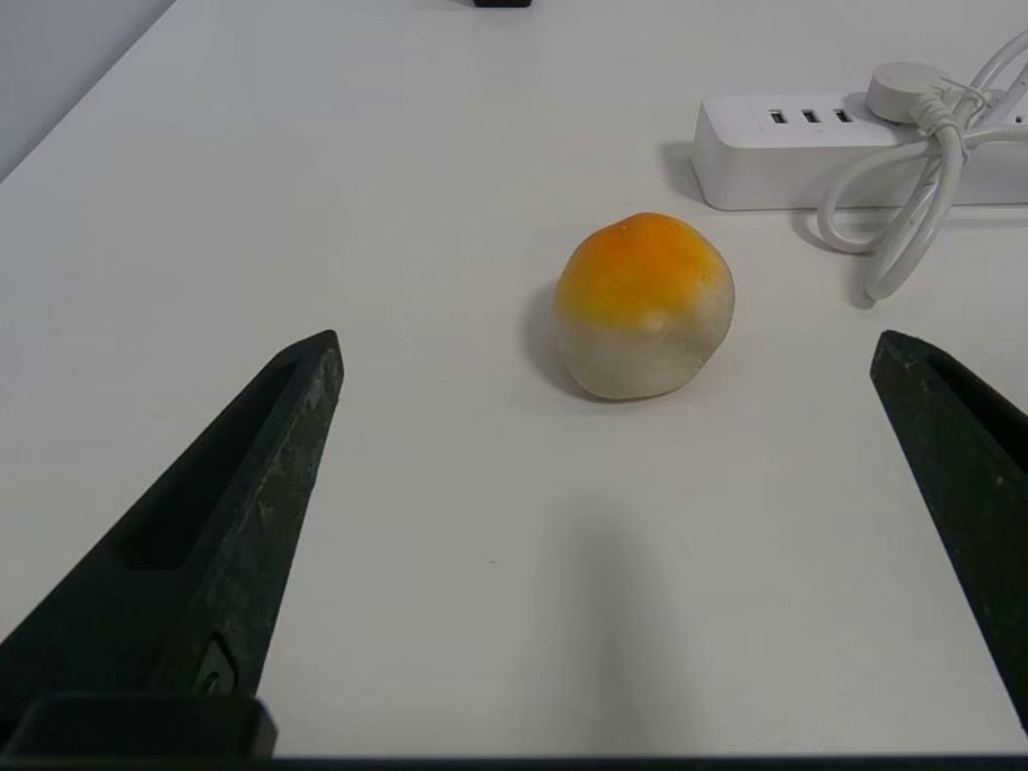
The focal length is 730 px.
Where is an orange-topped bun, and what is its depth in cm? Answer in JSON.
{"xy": [642, 303], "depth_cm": 21.3}
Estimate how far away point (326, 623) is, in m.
0.18
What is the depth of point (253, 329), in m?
0.26
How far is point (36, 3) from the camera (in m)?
0.36
